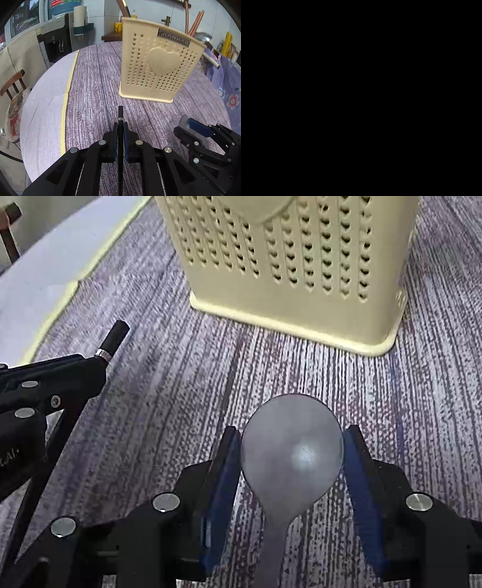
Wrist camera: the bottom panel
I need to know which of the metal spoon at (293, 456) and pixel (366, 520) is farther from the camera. The metal spoon at (293, 456) is the farther one.
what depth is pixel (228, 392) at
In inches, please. Looks like 7.2 inches.
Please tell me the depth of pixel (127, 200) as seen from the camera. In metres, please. It's roughly 0.378 metres from the lens.
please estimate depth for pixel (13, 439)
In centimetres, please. Estimated at 8.4 centimetres.
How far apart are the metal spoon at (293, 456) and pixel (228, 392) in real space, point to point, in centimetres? Straight line: 7.5 centimetres.
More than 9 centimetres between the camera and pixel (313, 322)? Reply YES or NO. YES
